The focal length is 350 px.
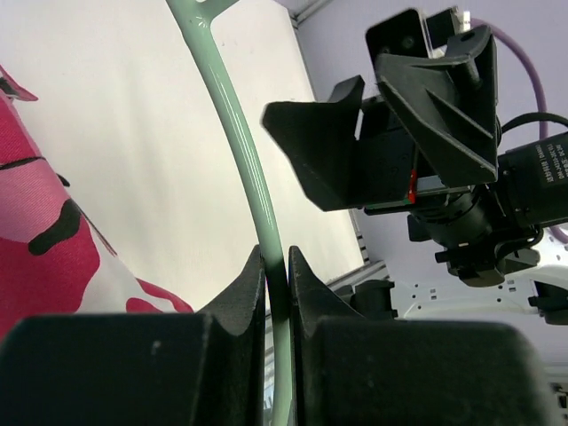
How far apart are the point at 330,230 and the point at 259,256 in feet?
2.125

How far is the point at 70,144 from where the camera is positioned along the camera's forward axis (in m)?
0.393

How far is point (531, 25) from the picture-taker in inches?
27.20

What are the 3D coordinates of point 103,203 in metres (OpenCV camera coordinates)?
(-0.212, -0.013, 0.404)

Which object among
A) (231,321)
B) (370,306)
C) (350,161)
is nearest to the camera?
(231,321)

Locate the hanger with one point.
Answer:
(241, 133)

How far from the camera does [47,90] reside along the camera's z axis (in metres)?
0.390

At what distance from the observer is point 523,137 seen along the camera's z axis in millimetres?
707

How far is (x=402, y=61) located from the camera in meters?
0.139

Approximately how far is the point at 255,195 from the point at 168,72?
1.639ft

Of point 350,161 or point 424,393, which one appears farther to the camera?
point 350,161

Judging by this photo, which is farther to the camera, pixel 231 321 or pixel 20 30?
pixel 20 30

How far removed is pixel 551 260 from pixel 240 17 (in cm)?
71.6

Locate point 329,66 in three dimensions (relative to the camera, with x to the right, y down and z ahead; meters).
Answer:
(0.126, -0.418, 0.975)

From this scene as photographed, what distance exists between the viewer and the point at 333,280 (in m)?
0.721

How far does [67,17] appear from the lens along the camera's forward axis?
1.423ft

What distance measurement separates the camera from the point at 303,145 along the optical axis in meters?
0.179

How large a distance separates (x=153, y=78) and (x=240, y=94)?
19.1 centimetres
